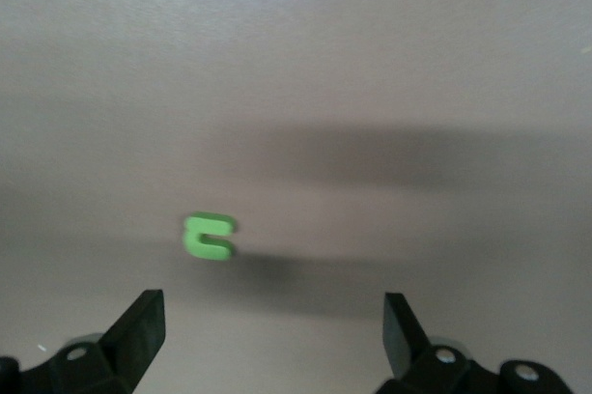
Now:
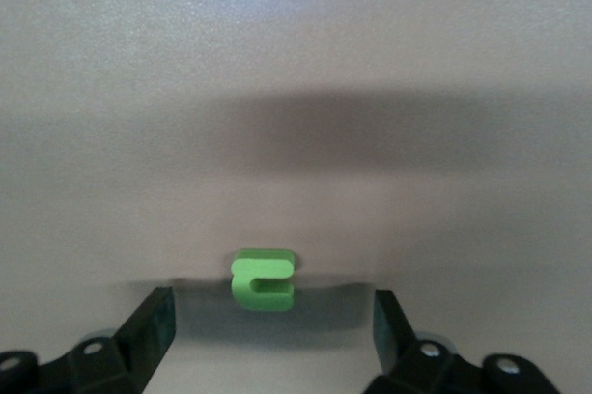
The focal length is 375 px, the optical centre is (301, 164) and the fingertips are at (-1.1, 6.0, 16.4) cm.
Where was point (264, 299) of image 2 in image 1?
[207, 249]
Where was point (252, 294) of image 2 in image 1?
[198, 244]
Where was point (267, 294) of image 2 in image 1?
[210, 245]
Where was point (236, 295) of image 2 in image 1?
[185, 243]
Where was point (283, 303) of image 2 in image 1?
[220, 254]
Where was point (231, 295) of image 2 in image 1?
[181, 242]
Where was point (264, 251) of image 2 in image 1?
[210, 214]
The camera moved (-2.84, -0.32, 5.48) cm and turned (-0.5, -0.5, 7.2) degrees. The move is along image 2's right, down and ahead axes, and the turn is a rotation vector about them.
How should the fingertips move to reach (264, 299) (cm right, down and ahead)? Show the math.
Match in image 1: (207, 249)
Lens distortion: small
Corrected for the turn = (207, 249) rotated by (0.5, 0.5, -7.2) degrees = (222, 256)
Disparity in y = 256 - 299 = -43 px
Pixels from centre = 256 - 164 = 92 px
Depth = (focal length × move down - pixels from centre × move ahead) / disparity = (375 × (-0.32) - 92 × 5.48) / (-43) = (-120 - 504.16) / (-43) = -624.16 / (-43) = 14.5 cm
Right of the camera = (x - centre x) × depth / focal length = (264 - 301) × 14.5 / 375 = -1.4 cm
Down from the camera = (y - centre y) × depth / focal length = (299 - 164) × 14.5 / 375 = 5.2 cm
Offset = (right, down, depth) - fingertips = (-1.4, 5.2, 14.5) - (-1.1, 6.0, 16.4) = (-0.3, -0.8, -1.9) cm
Would the fingertips close on that exact spot? yes
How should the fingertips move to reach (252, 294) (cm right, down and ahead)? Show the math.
Match in image 1: (198, 244)
Lens distortion: small
Corrected for the turn = (198, 244) rotated by (0.5, 0.5, -7.2) degrees = (212, 252)
Disparity in y = 252 - 294 = -42 px
Pixels from centre = 252 - 164 = 88 px
Depth = (focal length × move down - pixels from centre × move ahead) / disparity = (375 × (-0.32) - 88 × 5.48) / (-42) = (-120 - 482.24) / (-42) = -602.24 / (-42) = 14.3 cm
Right of the camera = (x - centre x) × depth / focal length = (252 - 301) × 14.3 / 375 = -1.9 cm
Down from the camera = (y - centre y) × depth / focal length = (294 - 164) × 14.3 / 375 = 5.0 cm
Offset = (right, down, depth) - fingertips = (-1.9, 5.0, 14.3) - (-1.1, 6.0, 16.4) = (-0.8, -1.0, -2.1) cm
Would the fingertips close on that exact spot? maybe
